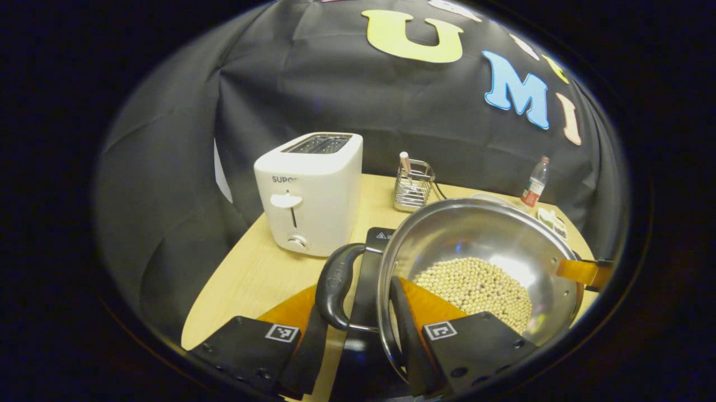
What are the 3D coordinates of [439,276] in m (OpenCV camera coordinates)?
(0.100, 0.100, 0.188)

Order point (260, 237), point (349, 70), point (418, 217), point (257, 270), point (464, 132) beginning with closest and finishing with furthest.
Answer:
point (418, 217) → point (257, 270) → point (260, 237) → point (349, 70) → point (464, 132)

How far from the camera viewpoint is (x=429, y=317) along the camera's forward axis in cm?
7.3

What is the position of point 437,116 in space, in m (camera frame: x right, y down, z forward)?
(0.239, -0.303, 0.444)

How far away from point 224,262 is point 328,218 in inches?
8.69

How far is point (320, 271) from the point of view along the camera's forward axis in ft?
0.824

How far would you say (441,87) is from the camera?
386 mm

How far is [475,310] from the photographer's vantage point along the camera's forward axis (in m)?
0.139

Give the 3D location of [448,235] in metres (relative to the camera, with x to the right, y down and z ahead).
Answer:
(0.118, 0.046, 0.209)

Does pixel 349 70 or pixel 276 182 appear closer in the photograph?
pixel 276 182

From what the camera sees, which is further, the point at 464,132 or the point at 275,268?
the point at 464,132

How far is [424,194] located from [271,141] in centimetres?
50.1

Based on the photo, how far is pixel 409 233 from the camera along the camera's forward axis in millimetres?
171

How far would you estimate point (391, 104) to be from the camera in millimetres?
435

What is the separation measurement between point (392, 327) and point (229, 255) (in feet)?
0.984

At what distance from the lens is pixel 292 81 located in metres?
0.382

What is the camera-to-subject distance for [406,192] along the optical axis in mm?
407

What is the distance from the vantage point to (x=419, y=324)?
68mm

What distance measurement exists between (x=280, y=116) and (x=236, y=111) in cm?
17.5

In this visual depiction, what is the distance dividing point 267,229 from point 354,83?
19.11 inches

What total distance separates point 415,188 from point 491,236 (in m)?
0.227

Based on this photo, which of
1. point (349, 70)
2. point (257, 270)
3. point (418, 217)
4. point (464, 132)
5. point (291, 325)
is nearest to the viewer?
point (291, 325)

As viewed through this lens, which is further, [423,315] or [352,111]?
[352,111]
